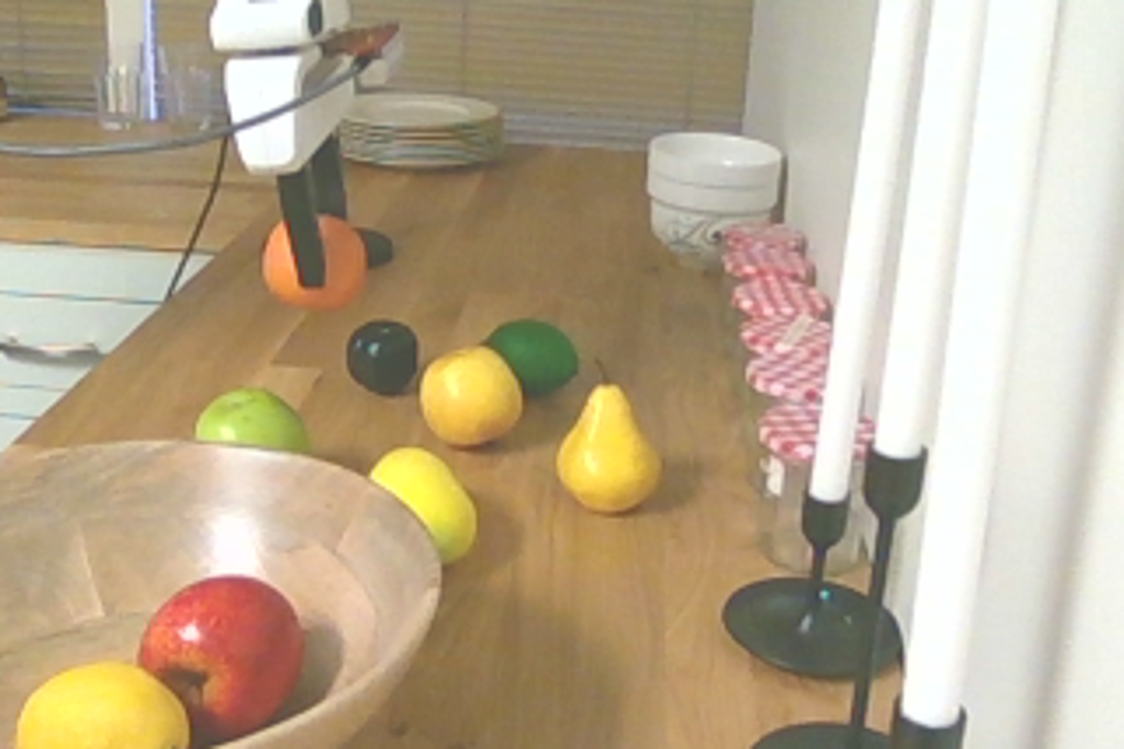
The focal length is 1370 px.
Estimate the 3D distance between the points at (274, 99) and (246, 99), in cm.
1.8
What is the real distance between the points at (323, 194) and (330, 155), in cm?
3.1
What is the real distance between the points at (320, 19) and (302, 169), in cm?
10.2
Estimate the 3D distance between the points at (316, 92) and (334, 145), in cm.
7.5
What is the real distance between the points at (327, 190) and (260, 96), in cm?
16.2
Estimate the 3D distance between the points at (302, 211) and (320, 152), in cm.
8.0
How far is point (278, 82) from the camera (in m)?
0.871
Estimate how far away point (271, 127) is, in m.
0.878
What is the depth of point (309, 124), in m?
0.926
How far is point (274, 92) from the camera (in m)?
0.872
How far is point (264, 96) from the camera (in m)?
0.873
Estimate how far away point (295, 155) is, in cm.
88.9
